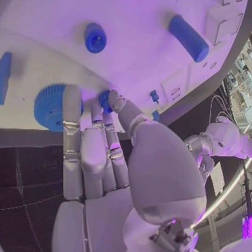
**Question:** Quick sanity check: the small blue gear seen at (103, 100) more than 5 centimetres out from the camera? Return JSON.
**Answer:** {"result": true}

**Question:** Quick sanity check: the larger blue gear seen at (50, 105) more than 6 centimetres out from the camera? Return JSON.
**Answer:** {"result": true}

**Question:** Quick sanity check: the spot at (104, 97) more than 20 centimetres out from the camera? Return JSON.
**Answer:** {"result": false}

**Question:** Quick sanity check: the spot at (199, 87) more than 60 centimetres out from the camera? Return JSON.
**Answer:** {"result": false}

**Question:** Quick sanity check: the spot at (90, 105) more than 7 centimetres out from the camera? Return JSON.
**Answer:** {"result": true}

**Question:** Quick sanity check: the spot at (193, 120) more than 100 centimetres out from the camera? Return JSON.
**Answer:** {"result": false}

